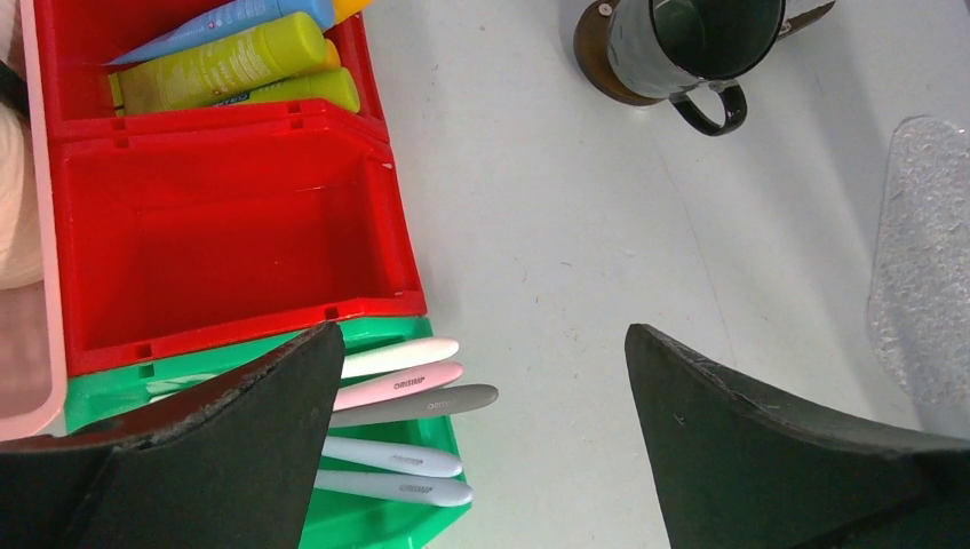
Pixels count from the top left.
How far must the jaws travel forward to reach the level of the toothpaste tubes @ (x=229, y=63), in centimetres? Approximately 19.4 centimetres.
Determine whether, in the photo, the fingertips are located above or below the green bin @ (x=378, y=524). Above.
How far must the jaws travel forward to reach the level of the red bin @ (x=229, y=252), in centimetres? Approximately 14.2 centimetres.
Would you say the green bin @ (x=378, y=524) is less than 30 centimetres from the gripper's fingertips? Yes.
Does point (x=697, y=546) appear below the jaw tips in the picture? Yes.
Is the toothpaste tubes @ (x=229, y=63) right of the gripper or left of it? Left.
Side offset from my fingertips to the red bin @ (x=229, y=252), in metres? Left 0.171 metres.
